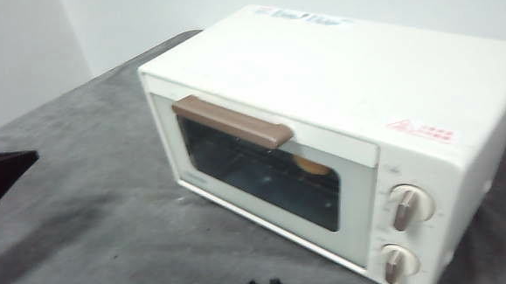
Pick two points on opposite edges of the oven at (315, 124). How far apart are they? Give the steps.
Real size: about 26.6 cm
Endpoints: (265, 226), (367, 22)
Size in pixels = sqrt((367 - 265)^2 + (226 - 22)^2) = 228 px
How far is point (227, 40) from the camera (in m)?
0.469
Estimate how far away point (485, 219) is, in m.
0.489
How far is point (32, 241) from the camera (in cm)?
55.6
